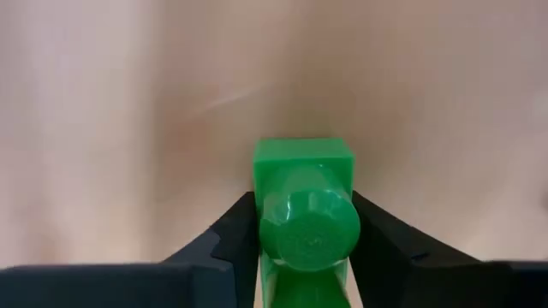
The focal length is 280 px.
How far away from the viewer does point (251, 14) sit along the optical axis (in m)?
0.10

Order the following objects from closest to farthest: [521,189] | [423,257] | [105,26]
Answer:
[423,257] → [105,26] → [521,189]

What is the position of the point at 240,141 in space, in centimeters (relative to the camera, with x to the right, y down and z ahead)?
(-1.5, -0.6, 11.7)

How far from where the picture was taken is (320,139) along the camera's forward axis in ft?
0.36

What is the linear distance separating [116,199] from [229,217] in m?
0.08

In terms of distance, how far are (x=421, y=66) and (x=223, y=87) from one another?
0.256ft

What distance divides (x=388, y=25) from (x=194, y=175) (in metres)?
0.10

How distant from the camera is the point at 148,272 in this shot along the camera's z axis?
0.117 ft

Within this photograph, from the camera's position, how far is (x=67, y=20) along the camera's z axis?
9.7cm

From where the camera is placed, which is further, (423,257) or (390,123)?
(390,123)

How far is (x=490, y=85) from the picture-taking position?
112 mm

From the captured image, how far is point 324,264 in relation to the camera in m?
0.07

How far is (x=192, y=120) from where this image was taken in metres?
0.11

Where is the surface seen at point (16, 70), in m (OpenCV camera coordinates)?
(-0.097, -0.032, 0.103)

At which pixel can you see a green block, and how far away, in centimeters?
(301, 205), 7.0 centimeters

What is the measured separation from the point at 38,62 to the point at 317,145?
10.8 cm

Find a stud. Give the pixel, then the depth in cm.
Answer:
(307, 224), 7.0 cm

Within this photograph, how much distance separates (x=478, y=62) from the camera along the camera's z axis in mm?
108

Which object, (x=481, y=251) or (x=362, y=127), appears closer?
(x=362, y=127)
